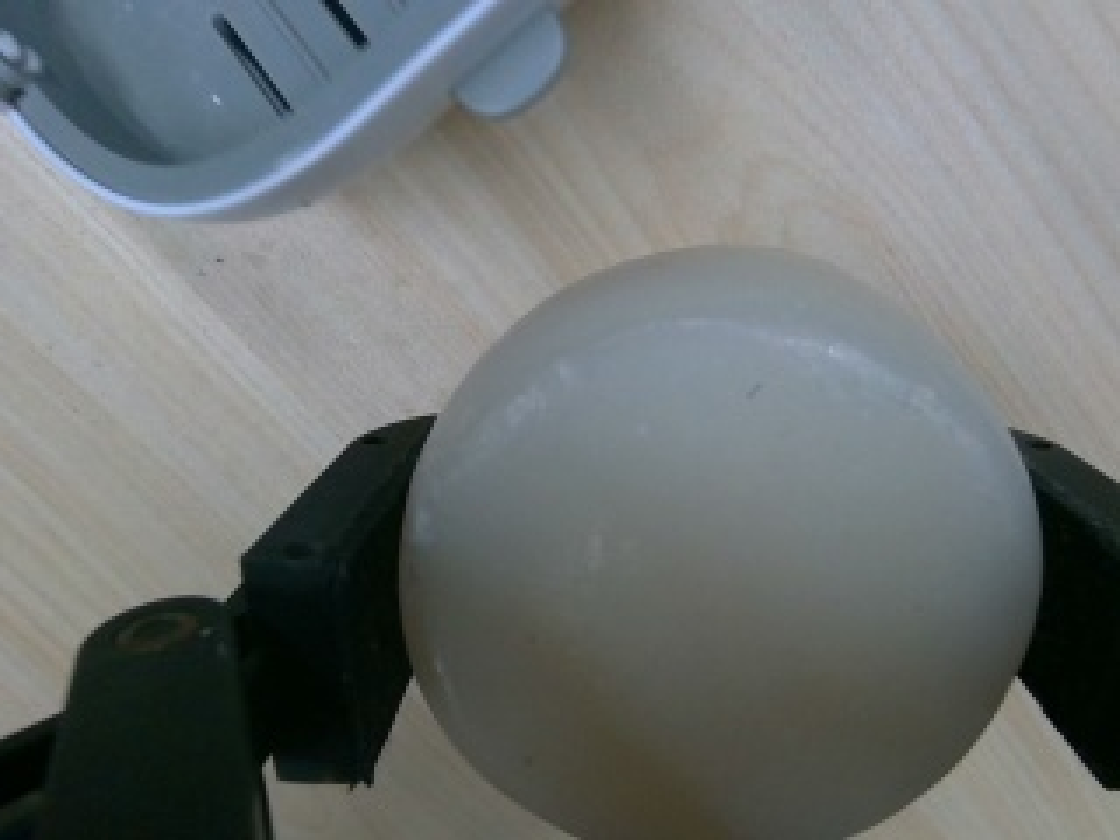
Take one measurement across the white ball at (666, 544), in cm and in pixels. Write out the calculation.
Actual size ≈ 6.2 cm
Endpoints: (404, 544), (1037, 544)
Size in pixels = 1037 - 404 = 633 px
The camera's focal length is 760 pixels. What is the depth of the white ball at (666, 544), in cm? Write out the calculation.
Depth = focal length × actual size / size in pixels = 760 × 6.2 / 633 = 7.4 cm
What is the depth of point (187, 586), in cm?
18.7
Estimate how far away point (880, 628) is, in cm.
7.3
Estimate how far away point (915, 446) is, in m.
0.07
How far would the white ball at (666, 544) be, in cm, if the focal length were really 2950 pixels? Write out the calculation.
Depth = focal length × actual size / size in pixels = 2950 × 6.2 / 633 = 28.9 cm
